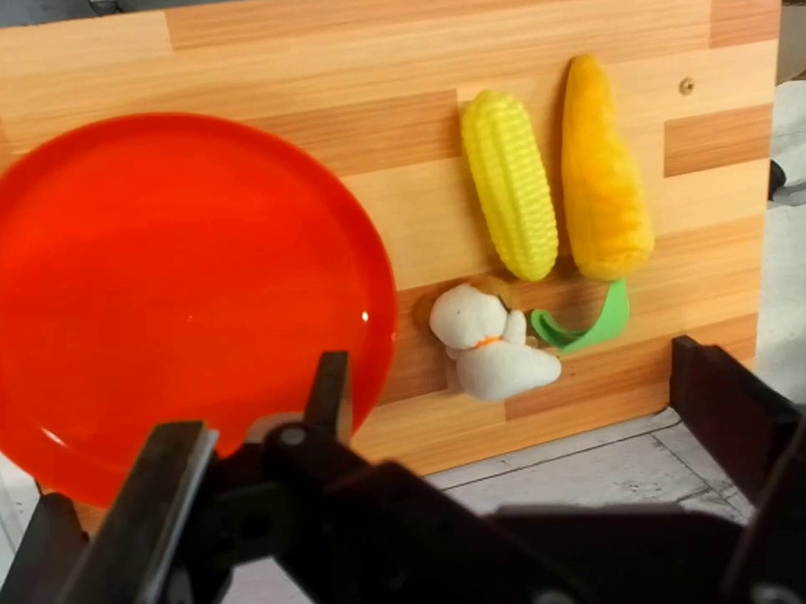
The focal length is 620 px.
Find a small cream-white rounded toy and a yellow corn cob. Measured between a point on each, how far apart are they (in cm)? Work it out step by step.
Small cream-white rounded toy: at (480, 330), depth ≈ 30.4 cm
Yellow corn cob: at (495, 124), depth ≈ 27.1 cm
Gap in the image plane ≈ 9.2 cm
Depth gap = 30.4 − 27.1 = 3.3 cm
Total distance = √(gap in the image plane² + depth gap²) = √(9.2² + 3.3²) = 9.8 cm
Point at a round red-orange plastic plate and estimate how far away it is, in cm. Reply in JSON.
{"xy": [167, 262], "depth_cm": 27.5}
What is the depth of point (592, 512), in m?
0.097
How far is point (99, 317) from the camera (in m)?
0.275
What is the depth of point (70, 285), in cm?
26.9
